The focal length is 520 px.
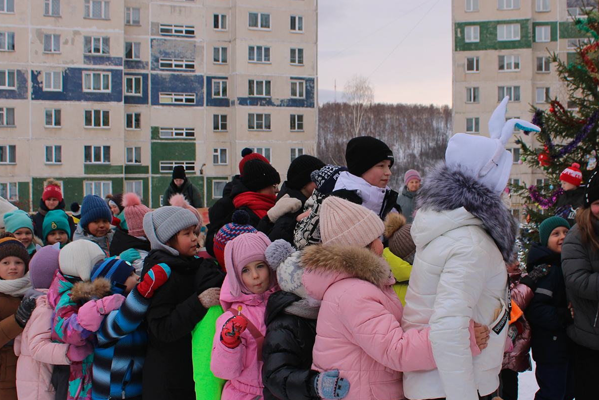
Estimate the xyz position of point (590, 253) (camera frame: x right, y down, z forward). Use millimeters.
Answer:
(2007, 371, 3514)

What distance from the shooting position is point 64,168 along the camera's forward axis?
3199 centimetres

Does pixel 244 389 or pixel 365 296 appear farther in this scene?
pixel 244 389

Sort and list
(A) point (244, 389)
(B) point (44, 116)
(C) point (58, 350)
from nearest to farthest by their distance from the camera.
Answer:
(A) point (244, 389)
(C) point (58, 350)
(B) point (44, 116)

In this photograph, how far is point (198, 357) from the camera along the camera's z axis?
3.04 m

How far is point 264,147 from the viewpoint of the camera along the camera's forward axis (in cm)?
3479

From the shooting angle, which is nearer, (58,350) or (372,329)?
(372,329)

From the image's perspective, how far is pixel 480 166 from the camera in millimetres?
2383

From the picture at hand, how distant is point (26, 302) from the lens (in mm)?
3529

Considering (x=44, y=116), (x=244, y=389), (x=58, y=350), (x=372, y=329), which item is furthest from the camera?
(x=44, y=116)

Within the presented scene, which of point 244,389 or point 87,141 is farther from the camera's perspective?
point 87,141

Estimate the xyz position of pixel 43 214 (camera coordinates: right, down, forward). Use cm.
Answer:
(-407, 23, 859)

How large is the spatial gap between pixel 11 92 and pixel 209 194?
12.9 m

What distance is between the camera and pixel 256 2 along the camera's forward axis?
3437 centimetres

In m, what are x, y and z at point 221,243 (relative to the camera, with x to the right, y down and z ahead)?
(-0.49, 0.27, 3.33)

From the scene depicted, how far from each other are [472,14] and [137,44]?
74.7ft

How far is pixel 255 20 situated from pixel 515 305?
33.6m

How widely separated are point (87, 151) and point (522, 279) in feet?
106

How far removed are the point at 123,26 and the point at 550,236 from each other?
109ft

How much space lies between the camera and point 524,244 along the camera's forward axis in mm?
7512

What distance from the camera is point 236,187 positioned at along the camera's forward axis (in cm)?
489

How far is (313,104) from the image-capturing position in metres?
35.7

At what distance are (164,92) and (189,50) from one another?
10.2ft
